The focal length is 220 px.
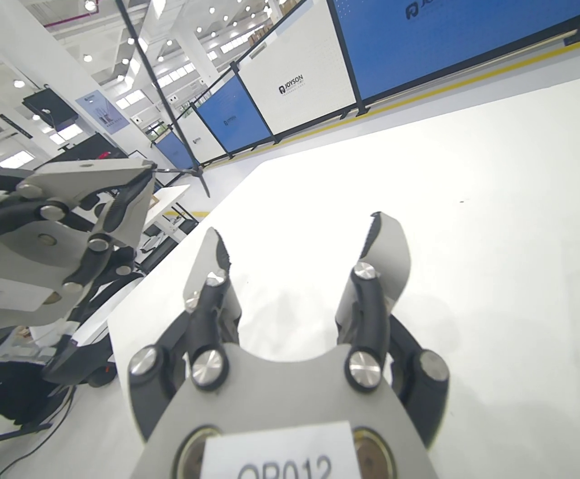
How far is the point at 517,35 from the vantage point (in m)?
1.364

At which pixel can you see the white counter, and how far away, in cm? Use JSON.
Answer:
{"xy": [454, 180], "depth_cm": 24.0}

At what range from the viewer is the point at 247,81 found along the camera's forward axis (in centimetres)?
258.5

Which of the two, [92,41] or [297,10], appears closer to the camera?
[297,10]

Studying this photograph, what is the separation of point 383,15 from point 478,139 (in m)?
2.118

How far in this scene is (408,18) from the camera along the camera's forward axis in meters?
1.557

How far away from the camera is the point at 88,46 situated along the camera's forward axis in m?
4.163

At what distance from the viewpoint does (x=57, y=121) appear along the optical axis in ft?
11.643

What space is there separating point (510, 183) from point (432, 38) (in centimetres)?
216.2

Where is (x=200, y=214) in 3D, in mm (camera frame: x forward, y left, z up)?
(2550, 1146, 181)

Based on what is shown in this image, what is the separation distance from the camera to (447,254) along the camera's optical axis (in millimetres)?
189

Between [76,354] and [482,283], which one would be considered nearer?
[482,283]

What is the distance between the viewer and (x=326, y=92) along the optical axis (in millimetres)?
2240

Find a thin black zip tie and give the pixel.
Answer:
[157,87]

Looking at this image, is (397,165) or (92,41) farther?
(92,41)

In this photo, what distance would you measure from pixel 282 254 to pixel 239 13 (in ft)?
22.824

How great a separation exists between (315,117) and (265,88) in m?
0.714

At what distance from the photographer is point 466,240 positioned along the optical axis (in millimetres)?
189

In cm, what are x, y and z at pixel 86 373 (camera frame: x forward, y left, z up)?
(122.5, 126.2, -88.5)
